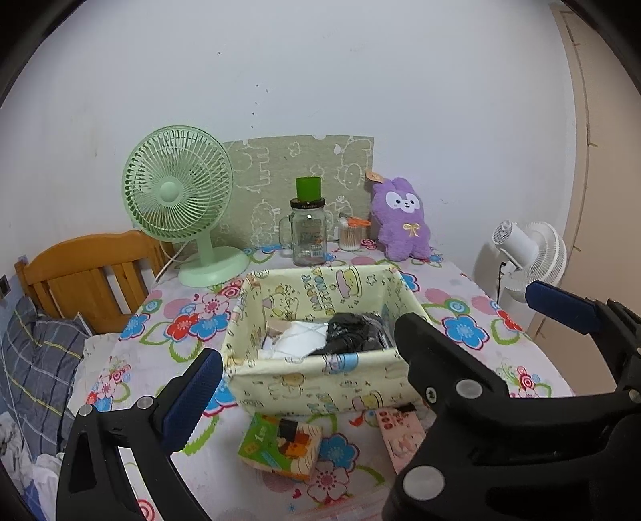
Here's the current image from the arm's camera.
Of the two, the box seen at (321, 385) and the surface at (248, 134), the one nearest the camera is the box seen at (321, 385).
Of the plush seen at (403, 219) and the fan seen at (178, 196), the more distant from the viewpoint is the plush.
The depth of the white cloth seen at (299, 339) is 28.1 cm.
